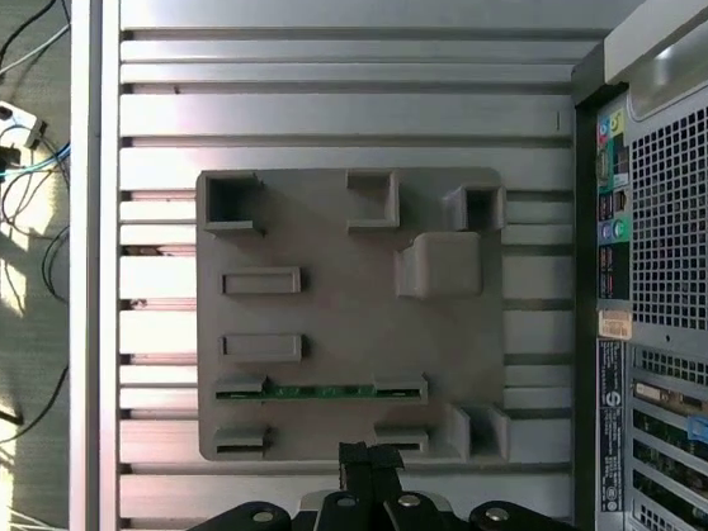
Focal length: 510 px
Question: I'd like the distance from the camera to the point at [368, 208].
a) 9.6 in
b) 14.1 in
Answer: b

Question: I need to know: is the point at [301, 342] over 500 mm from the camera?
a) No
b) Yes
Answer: a

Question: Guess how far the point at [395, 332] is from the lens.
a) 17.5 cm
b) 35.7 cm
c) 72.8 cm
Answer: b

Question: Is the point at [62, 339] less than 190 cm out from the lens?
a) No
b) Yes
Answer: b

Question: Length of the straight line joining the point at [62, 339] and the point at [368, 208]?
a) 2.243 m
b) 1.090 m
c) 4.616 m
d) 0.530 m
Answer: b

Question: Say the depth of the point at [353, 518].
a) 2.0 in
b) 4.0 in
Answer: b

